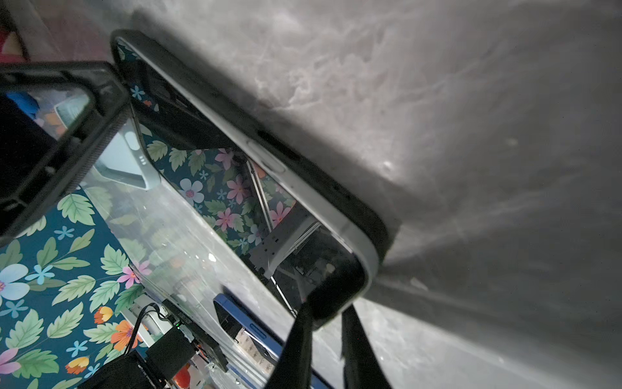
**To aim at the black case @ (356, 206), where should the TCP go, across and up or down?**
0.5 inches to the right, 1.9 inches up

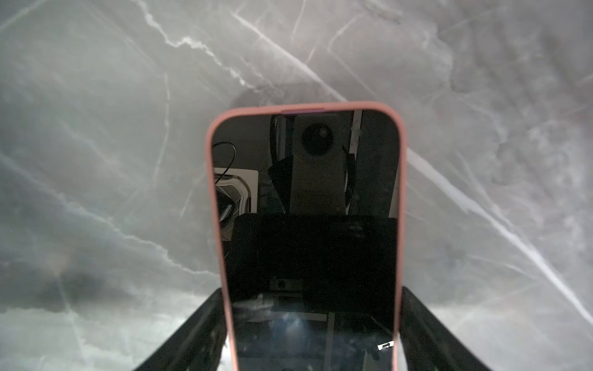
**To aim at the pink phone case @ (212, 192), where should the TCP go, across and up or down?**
1.5 inches to the left, 1.8 inches up

